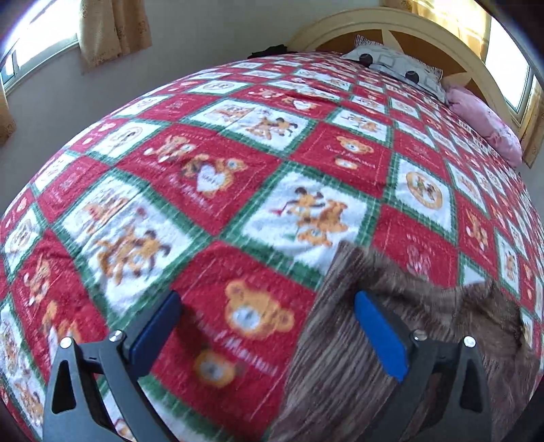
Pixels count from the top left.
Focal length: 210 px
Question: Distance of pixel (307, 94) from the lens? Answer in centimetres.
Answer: 29.7

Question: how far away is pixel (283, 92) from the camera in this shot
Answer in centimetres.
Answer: 29.0

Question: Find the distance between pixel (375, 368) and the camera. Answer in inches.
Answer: 3.3

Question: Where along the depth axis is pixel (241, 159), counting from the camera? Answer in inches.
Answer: 7.1

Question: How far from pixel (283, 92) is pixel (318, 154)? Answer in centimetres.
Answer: 18.9

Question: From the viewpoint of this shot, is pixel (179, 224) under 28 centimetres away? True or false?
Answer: true

